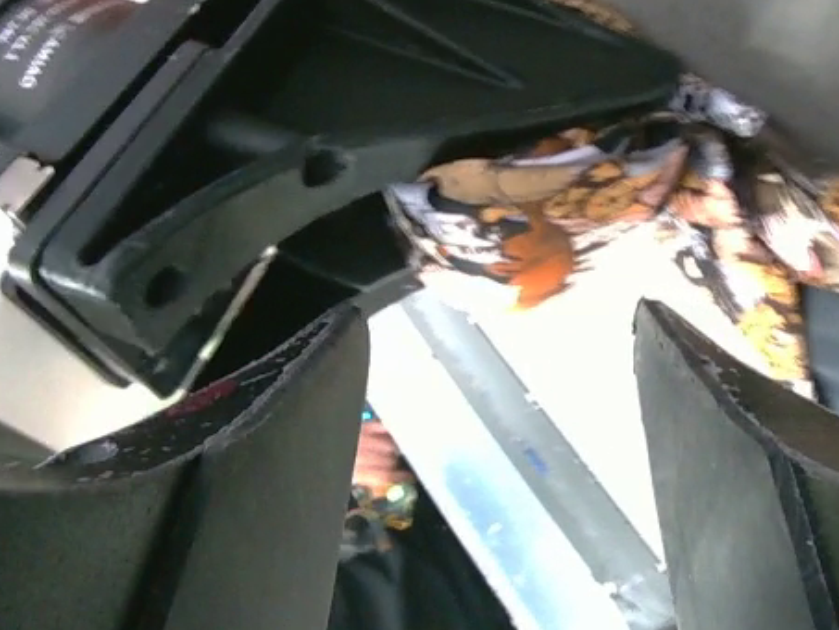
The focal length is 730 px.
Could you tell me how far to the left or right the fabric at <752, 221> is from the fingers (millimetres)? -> Right 56 millimetres.
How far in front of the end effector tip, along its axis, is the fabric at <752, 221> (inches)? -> Roughly 0.9 inches.
